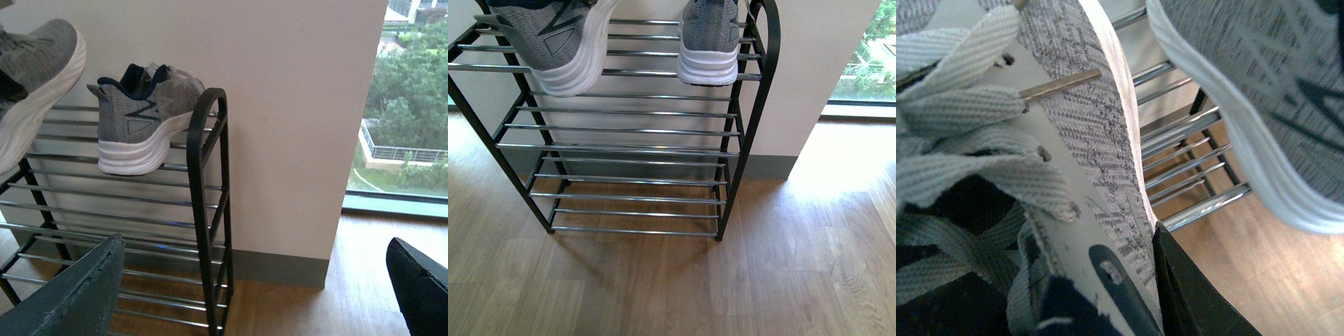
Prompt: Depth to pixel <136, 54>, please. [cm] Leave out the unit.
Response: 57.8

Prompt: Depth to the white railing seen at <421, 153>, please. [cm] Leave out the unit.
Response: 111.2

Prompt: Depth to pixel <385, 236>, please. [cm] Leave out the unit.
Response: 107.9

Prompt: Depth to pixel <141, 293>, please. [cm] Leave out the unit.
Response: 87.5

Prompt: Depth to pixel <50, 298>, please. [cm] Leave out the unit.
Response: 6.9

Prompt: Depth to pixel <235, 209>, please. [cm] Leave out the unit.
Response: 74.4

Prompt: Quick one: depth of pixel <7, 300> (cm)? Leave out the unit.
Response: 87.2

